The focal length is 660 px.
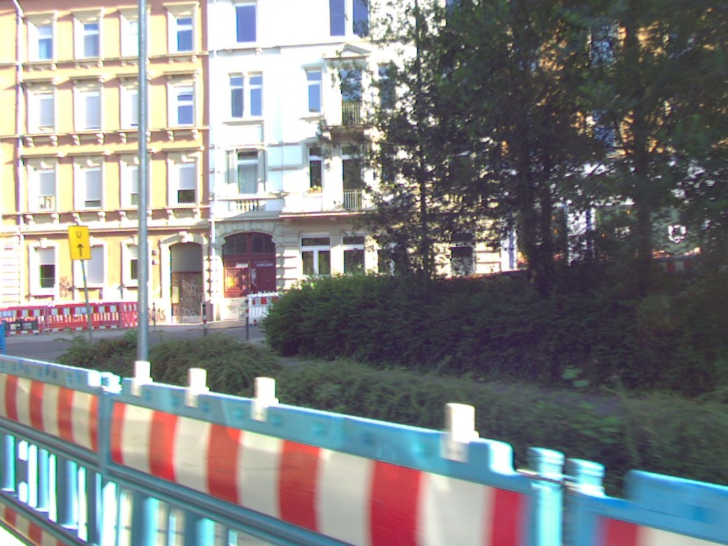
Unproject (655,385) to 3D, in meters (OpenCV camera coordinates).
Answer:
(3.67, 1.38, 8.11)

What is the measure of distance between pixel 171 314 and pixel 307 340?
18835 millimetres

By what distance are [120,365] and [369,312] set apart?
4068 millimetres

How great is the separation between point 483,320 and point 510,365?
754 millimetres

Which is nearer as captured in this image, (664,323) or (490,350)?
(664,323)

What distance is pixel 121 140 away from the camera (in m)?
30.1

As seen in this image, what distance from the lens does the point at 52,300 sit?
30525 mm

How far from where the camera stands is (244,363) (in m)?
7.66

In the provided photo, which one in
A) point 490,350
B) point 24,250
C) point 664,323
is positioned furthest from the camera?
point 24,250

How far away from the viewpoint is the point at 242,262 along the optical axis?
29507 mm

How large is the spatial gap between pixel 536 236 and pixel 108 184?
24736 mm

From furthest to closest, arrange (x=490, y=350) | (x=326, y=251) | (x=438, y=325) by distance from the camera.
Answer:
1. (x=326, y=251)
2. (x=438, y=325)
3. (x=490, y=350)

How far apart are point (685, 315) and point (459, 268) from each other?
13.8ft

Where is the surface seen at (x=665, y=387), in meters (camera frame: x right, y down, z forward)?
(3.78, 1.39, 8.09)

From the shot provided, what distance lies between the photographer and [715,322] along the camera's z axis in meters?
7.62

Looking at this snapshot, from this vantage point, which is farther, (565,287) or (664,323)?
(565,287)

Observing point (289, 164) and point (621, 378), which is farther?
point (289, 164)

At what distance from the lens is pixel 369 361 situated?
11.4 meters

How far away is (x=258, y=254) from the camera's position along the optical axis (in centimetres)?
3523

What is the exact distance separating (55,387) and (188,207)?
2026 cm

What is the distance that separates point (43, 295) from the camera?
1200 inches

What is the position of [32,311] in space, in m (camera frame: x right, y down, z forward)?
(-14.10, 1.59, 28.87)

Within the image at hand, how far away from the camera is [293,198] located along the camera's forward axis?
94.7 ft
